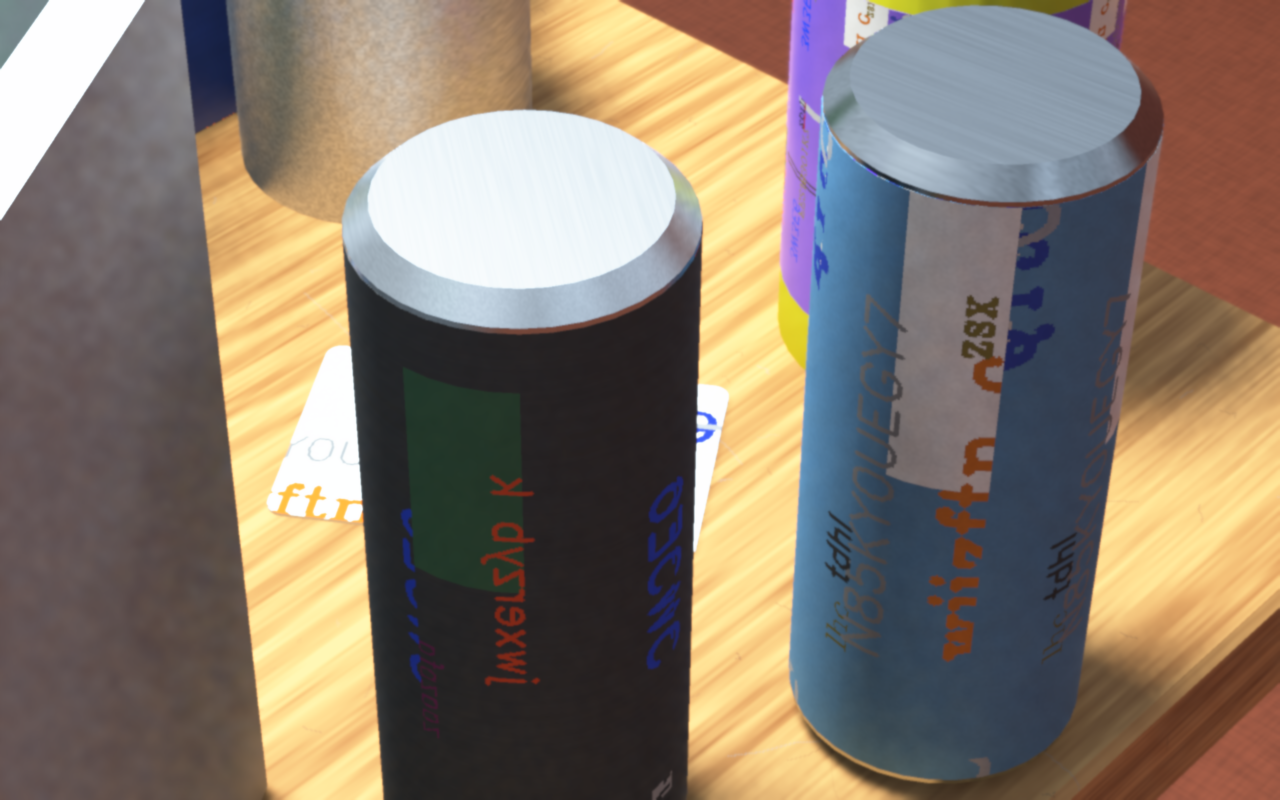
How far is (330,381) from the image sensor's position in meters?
0.587

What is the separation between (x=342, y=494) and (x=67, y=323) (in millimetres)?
192

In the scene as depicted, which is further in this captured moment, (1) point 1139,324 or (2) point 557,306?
(1) point 1139,324

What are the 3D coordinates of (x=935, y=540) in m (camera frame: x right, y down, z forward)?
(0.049, 0.023, 0.460)

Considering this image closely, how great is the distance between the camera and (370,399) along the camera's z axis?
0.416m

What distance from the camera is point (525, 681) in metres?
0.436

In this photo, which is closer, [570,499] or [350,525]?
[570,499]

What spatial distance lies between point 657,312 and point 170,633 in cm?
9.5

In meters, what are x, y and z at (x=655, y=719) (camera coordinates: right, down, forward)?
(0.003, 0.052, 0.455)

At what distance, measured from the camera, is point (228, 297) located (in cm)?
61.1

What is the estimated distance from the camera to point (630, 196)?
0.410m

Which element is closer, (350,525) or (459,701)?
(459,701)

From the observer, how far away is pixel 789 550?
549mm

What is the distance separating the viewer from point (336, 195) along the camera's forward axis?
62.7 cm

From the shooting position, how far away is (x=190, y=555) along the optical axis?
437mm

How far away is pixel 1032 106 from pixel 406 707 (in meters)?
0.138

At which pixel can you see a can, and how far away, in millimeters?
(527, 457), 407 millimeters

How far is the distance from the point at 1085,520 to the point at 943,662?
0.113 feet
